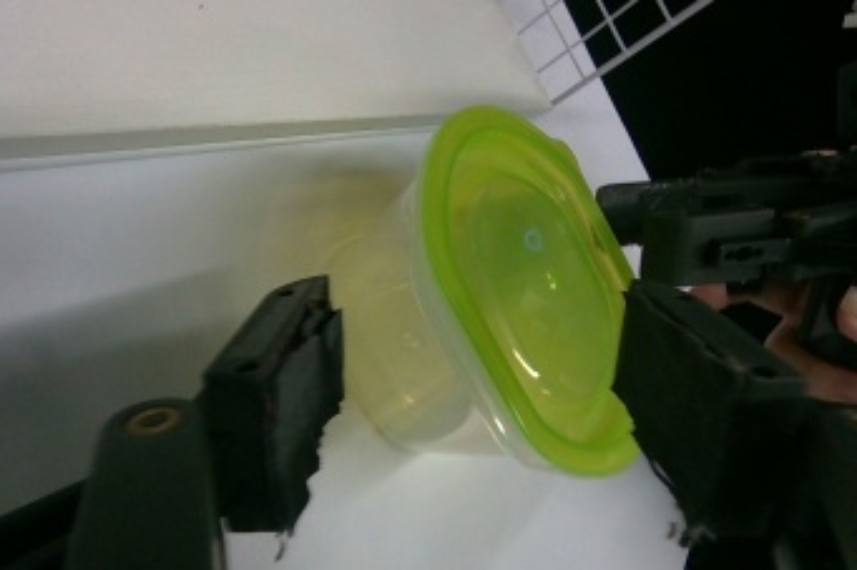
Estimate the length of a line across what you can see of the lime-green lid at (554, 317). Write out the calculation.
True size ≈ 10.0 cm
Edge pixels: (452, 118), (629, 462)
Size in pixels = √((629 − 452)² + (462 − 118)²) = 387 px
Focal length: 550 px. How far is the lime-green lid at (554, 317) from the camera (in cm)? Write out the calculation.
Distance from the camera = focal length × true size ÷ size in pixels = 550 × 10.0 ÷ 387 = 14.2 cm
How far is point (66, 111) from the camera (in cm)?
11.6
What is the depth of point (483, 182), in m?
0.148
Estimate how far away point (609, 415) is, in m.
0.150
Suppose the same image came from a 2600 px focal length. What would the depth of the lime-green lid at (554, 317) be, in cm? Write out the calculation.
Distance from the camera = focal length × true size ÷ size in pixels = 2600 × 10.0 ÷ 387 = 67.2 cm
